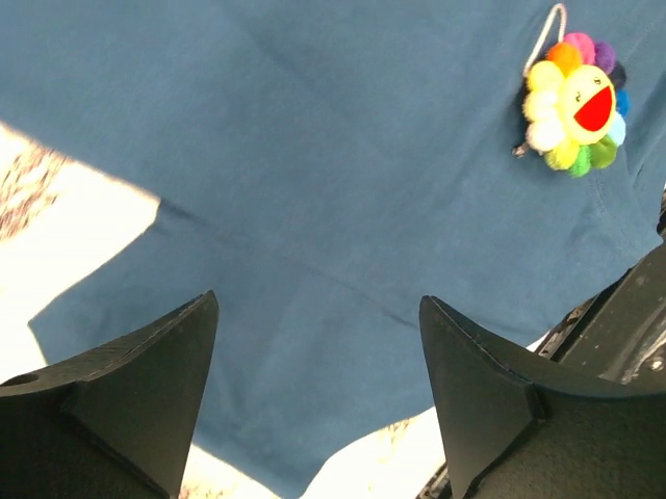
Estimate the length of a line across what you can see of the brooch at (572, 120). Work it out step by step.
Physical span ≈ 7.1 cm
Edge pixels: (566, 169), (583, 33)
Apparent span = √((583 − 566)² + (169 − 33)²) = 137 px
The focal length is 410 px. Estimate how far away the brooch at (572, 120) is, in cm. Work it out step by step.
Distance from the camera = focal length × physical span / apparent span = 410 × 7.1 / 137 = 21.2 cm
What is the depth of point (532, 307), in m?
0.262
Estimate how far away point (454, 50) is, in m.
0.201
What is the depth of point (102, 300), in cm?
19.7
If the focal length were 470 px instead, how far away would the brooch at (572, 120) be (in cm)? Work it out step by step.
Distance from the camera = focal length × physical span / apparent span = 470 × 7.1 / 137 = 24.4 cm
